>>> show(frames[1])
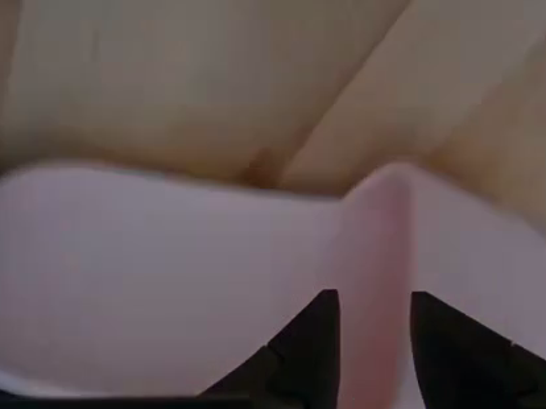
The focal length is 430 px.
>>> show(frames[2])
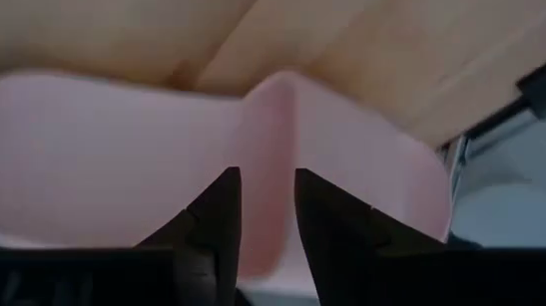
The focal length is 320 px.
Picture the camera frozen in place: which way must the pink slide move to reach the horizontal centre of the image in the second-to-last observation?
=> Right
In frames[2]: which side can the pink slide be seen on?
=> Left
